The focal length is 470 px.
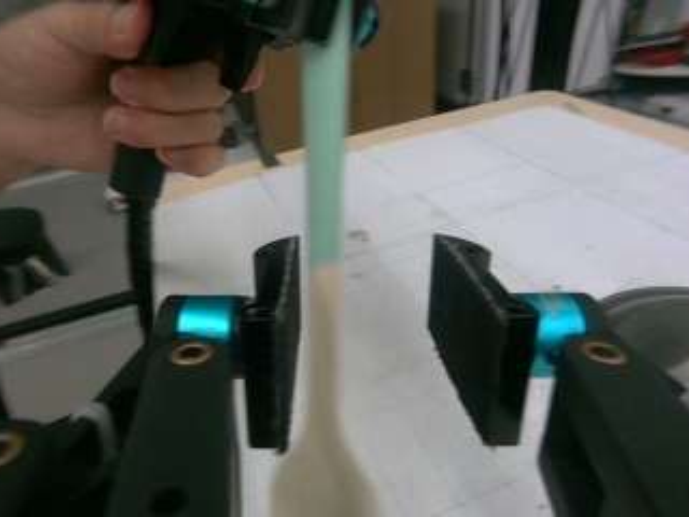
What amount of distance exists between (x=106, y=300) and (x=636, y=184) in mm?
1427

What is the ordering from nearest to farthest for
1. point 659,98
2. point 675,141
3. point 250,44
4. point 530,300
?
point 530,300 < point 250,44 < point 675,141 < point 659,98

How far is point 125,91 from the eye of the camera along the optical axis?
0.20 meters

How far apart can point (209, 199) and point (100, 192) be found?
204.8cm

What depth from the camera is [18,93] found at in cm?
21.5

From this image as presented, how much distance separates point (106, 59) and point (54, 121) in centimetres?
4.8

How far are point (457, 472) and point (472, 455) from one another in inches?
0.46

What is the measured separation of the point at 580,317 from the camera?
7.9 centimetres

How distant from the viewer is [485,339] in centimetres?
8.1

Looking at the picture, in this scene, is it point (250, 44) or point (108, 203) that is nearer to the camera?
point (250, 44)

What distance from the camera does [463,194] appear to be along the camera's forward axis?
438 mm

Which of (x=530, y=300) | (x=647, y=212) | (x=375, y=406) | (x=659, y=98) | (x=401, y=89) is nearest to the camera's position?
(x=530, y=300)

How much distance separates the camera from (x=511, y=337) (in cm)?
7.5

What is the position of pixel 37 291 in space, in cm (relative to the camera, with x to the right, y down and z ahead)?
(-106.9, 11.6, 156.2)

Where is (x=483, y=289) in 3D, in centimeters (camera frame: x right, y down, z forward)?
(2.4, 0.6, 8.5)

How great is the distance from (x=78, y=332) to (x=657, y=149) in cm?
145.4

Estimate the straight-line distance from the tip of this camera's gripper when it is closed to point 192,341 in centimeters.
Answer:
5.0

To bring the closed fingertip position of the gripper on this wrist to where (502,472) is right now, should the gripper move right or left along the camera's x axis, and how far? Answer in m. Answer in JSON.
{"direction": "right", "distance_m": 0.069}

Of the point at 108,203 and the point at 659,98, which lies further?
the point at 659,98

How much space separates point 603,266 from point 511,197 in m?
0.12

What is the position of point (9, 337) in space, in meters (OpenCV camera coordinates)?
(-1.009, 0.237, 1.345)

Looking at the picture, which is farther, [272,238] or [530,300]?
[272,238]

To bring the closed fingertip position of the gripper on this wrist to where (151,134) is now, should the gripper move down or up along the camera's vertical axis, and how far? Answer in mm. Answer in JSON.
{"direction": "up", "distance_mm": 64}

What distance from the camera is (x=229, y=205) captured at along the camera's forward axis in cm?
47.1

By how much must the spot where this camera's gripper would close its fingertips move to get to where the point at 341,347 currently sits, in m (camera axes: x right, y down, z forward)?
(-0.005, 0.049, 0.177)

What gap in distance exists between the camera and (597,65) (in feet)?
8.51

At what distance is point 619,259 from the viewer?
33.6 cm
